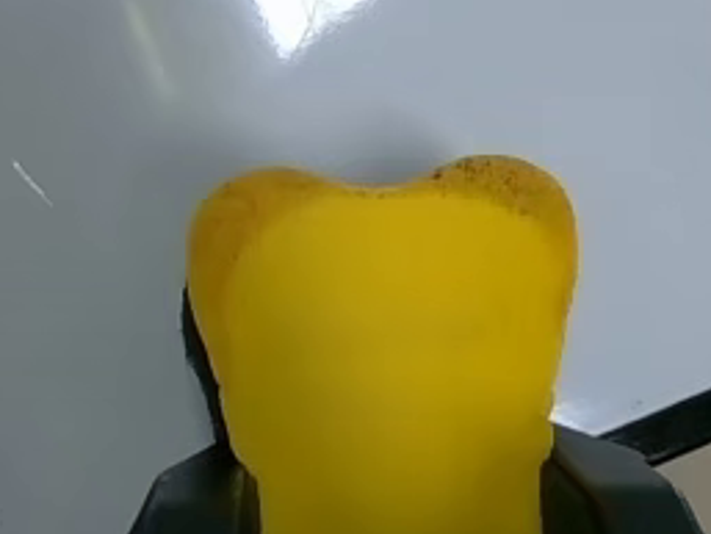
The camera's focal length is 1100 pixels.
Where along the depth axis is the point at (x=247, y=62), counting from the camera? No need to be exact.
11 cm
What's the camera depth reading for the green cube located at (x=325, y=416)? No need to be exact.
Not in this picture
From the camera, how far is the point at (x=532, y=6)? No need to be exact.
11 cm
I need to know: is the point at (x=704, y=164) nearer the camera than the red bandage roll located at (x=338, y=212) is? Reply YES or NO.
Can't see any red bandage roll
